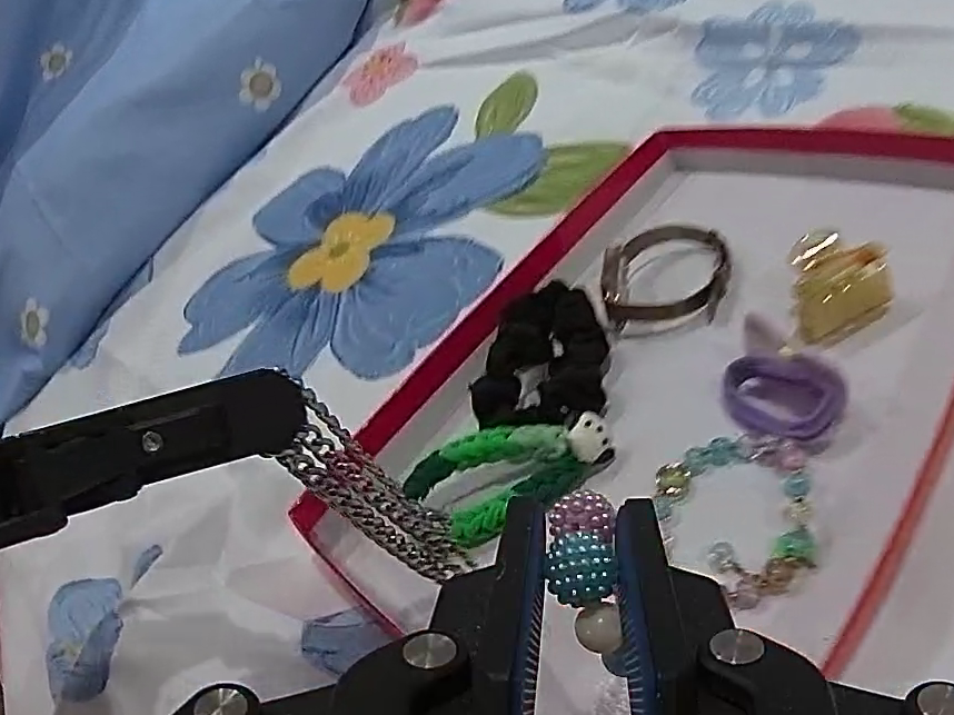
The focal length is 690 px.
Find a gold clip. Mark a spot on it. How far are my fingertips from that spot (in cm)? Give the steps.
Where the fingertips would meet: at (577, 529), depth ≈ 12.9 cm
Gold clip: at (837, 290), depth ≈ 24.1 cm
Forward = object depth − fingertip depth = 24.1 − 12.9 = 11.2 cm
Right of the fingertips ≈ 9.8 cm
Down from the fingertips ≈ -5.5 cm
Straight-line distance = √(forward² + right² + down²) = √(11.2² + 9.8² + (-5.5)²) = 15.9 cm
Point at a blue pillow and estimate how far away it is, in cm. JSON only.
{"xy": [92, 112], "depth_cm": 53.1}
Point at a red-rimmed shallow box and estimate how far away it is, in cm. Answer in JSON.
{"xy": [937, 439], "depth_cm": 17.1}
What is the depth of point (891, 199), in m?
0.291
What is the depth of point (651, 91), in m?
0.431
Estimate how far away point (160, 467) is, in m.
0.126
